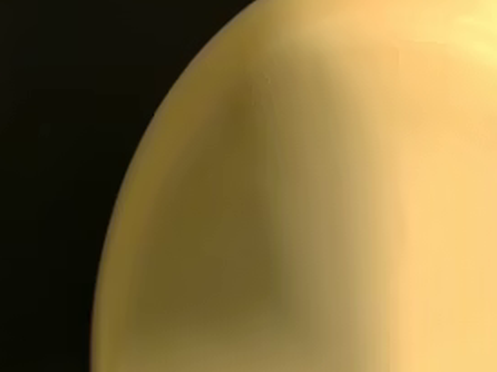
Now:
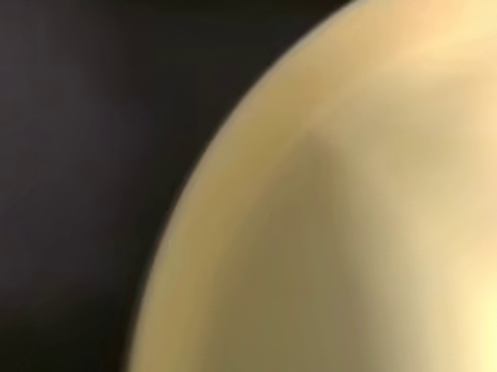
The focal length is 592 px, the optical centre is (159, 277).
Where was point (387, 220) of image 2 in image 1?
[290, 155]
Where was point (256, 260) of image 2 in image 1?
[192, 174]
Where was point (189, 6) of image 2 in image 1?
out of view
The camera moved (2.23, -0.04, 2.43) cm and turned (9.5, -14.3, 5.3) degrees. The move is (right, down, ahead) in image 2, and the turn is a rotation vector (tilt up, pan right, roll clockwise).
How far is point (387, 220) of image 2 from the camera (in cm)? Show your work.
In image 1: (290, 155)
Lens distortion: small
Without the rotation = (290, 155) rotated by (-9.5, 14.3, -5.3) degrees = (444, 229)
Disparity in x = 444 - 387 = 57 px
Pixels from centre = 444 - 159 = 285 px
Depth = (focal length × move right - pixels from centre × move ahead) / disparity = (592 × 2.23 - 285 × 2.43) / 57 = (1320.16 - 692.55) / 57 = 627.61 / 57 = 11.0 cm
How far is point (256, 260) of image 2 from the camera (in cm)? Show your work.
In image 1: (192, 174)
Lens distortion: small
Without the rotation = (192, 174) rotated by (-9.5, 14.3, -5.3) degrees = (338, 262)
Disparity in x = 338 - 256 = 82 px
Pixels from centre = 338 - 159 = 179 px
Depth = (focal length × move right - pixels from centre × move ahead) / disparity = (592 × 2.23 - 179 × 2.43) / 82 = (1320.16 - 434.97) / 82 = 885.19 / 82 = 10.8 cm
